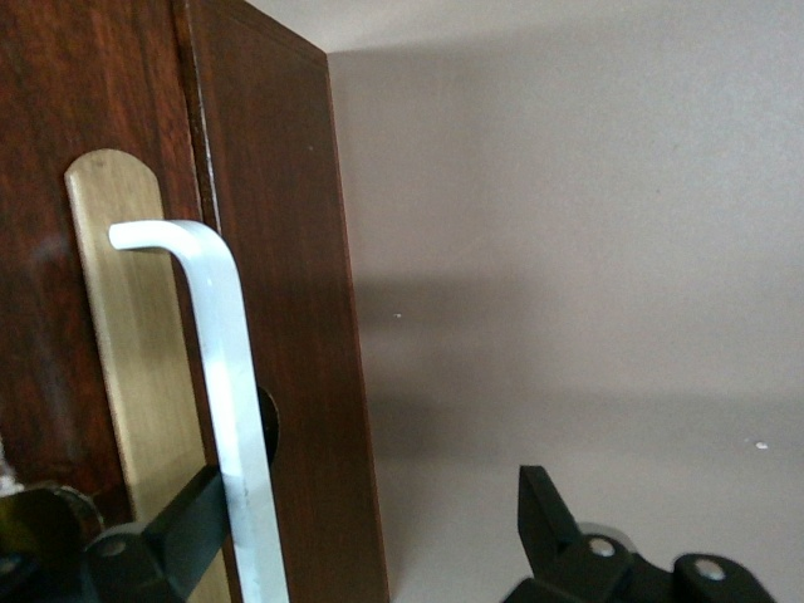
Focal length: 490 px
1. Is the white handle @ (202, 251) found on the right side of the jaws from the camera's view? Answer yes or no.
no
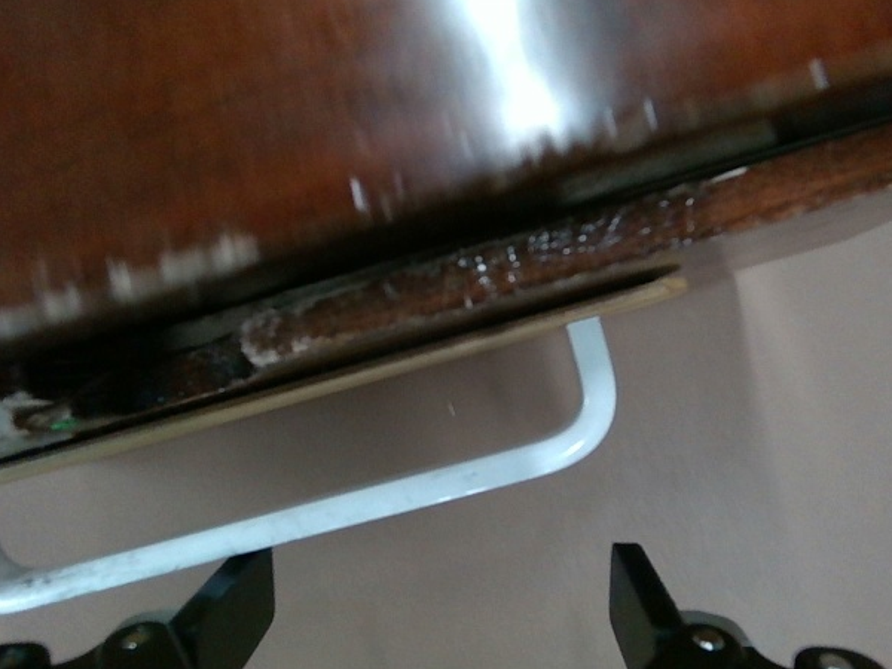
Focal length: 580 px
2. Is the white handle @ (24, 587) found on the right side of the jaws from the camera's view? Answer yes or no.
no
